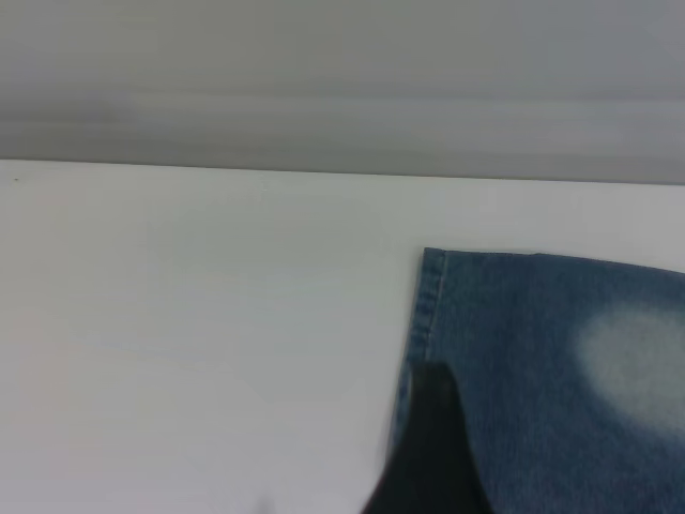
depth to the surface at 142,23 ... 46.9 cm.
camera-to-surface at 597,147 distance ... 60.4 cm.
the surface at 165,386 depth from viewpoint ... 45.0 cm.
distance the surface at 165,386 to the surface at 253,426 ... 6.7 cm.
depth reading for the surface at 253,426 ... 44.1 cm.
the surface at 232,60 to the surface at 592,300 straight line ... 32.9 cm.
